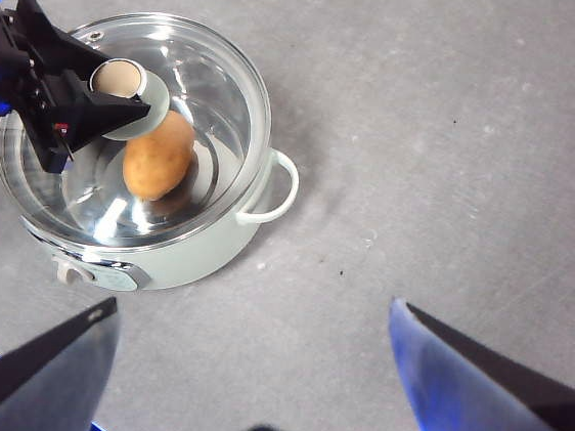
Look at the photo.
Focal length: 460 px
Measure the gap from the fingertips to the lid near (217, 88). About 0.351 m
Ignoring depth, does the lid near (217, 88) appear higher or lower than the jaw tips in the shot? Higher
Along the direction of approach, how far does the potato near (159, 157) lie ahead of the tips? About 0.302 m
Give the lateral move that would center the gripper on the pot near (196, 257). Left by 0.052 m
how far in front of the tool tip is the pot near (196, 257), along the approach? About 0.253 m
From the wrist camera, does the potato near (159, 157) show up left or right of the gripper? Left
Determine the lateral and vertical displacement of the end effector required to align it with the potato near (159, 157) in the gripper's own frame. Left by 0.088 m, down by 0.028 m
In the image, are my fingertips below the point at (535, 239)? Yes
